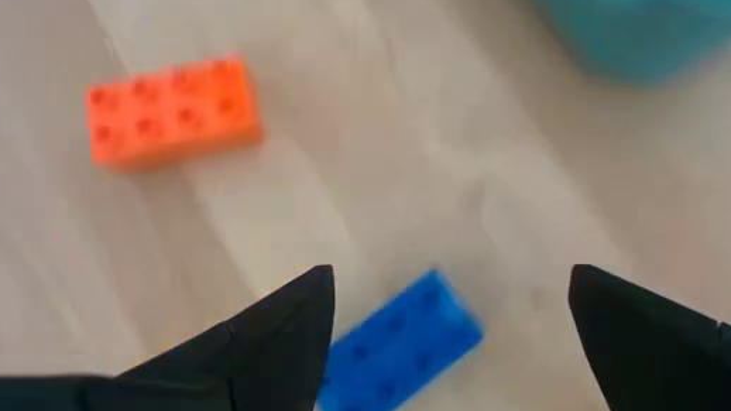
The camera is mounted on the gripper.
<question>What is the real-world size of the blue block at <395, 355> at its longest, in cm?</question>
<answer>Approximately 6.2 centimetres.</answer>
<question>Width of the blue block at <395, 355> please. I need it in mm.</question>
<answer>Approximately 32 millimetres.</answer>
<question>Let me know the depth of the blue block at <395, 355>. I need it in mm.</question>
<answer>Approximately 163 millimetres.</answer>
